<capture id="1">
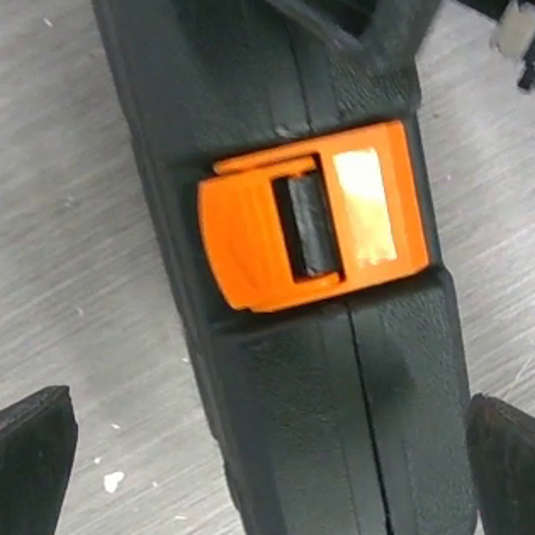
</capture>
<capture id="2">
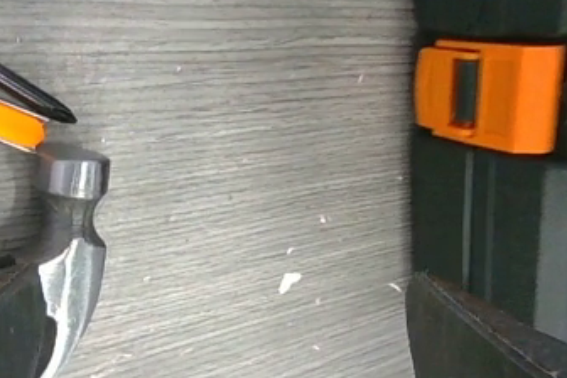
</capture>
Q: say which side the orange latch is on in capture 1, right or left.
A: right
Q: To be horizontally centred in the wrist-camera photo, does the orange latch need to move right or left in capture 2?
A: left
